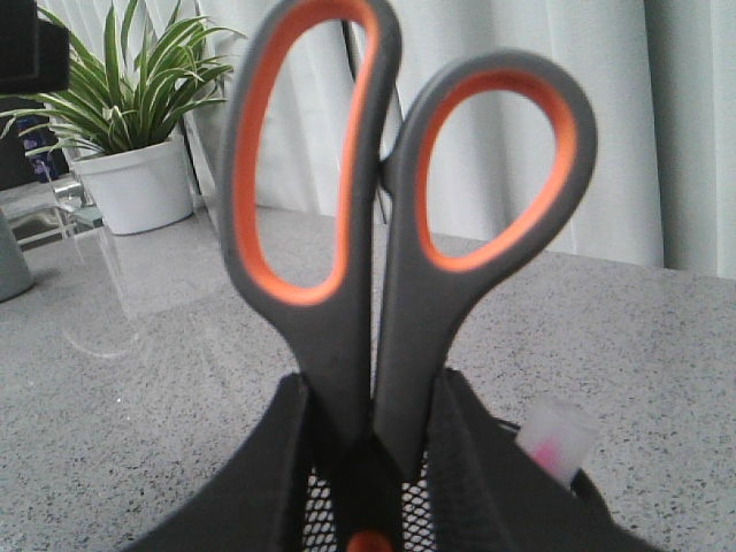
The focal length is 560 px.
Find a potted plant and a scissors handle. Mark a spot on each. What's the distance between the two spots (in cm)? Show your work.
Potted plant: at (121, 108), depth: about 87.1 cm
Scissors handle: at (323, 319), depth: about 10.6 cm
Offset in the image plane: about 45.1 cm
Depth offset = 87.1 - 10.6 = 76.5 cm
Total distance = sqrt(offset in the image plane^2 + depth offset^2) = sqrt(45.1^2 + 76.5^2) = 88.8 cm
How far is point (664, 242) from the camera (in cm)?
46.5
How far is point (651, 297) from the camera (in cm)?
41.1
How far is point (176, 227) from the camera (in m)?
0.933
